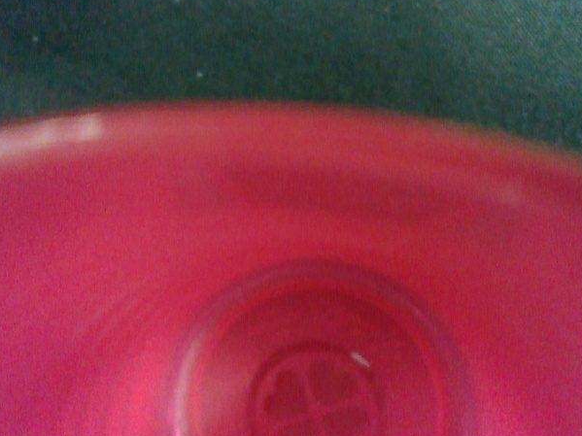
What is the depth value of the spot at pixel <106, 15>?
10.3 centimetres
How far is the spot at pixel <124, 82> from where the picture was taken?
10.3 centimetres
The spot at pixel <514, 21> — depth?
10.1 centimetres
If I'm looking through this camera, how far away is the spot at pixel <49, 99>?
10.4 centimetres
What is the true 3D distance from the spot at pixel <508, 59> to the spot at pixel <514, 21>?
0.6 centimetres
camera to the spot at pixel <508, 59> distance pls
10.2 centimetres
Work out how far the spot at pixel <314, 93> is from the camera's viewpoint.
10.3 centimetres
The spot at pixel <229, 78>: less than 7 centimetres from camera? Return a boolean.
False
